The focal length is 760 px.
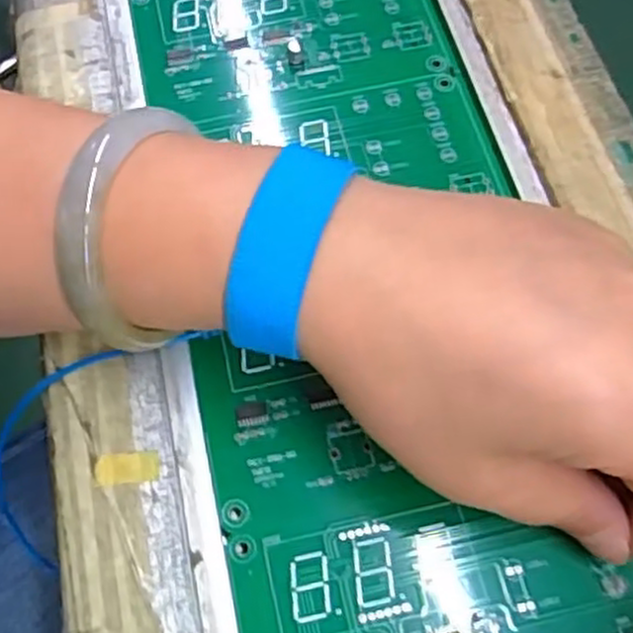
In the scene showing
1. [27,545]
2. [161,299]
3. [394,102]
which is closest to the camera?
[161,299]

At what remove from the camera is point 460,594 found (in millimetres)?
226

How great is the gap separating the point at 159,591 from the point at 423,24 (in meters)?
0.234

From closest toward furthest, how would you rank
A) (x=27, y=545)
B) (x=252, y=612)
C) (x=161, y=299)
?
(x=161, y=299), (x=252, y=612), (x=27, y=545)

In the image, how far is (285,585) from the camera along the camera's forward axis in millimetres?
226

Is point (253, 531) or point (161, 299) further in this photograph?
point (253, 531)

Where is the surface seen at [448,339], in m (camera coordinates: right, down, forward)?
(0.029, 0.005, 0.172)

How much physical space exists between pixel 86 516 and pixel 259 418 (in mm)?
59

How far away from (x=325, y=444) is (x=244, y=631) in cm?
5.8

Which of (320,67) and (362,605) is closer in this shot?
(362,605)

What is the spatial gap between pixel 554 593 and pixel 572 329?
0.098 m

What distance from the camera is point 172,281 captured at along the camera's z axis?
19.8cm

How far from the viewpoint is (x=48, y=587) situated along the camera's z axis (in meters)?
0.381

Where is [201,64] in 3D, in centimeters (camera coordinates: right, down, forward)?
(-4.7, -10.2, 29.8)

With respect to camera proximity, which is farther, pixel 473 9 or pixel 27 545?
pixel 27 545

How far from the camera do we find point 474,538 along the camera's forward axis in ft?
0.762

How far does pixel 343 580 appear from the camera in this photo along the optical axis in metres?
0.227

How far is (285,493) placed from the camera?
236mm

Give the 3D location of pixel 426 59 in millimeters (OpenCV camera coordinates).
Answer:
(44, -103, 299)

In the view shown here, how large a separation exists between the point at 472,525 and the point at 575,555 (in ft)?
0.099

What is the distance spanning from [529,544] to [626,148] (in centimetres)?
14.1

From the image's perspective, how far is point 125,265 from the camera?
0.193 metres

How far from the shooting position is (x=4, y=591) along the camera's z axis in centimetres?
37.8
